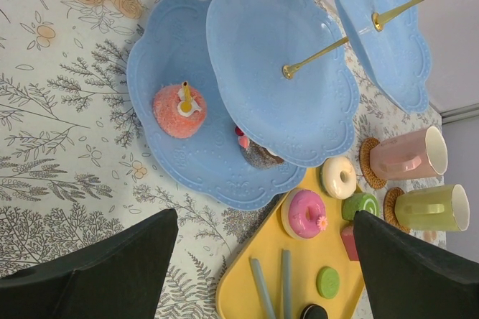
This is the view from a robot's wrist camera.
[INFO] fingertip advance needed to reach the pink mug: 0.258 metres
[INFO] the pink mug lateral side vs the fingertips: right
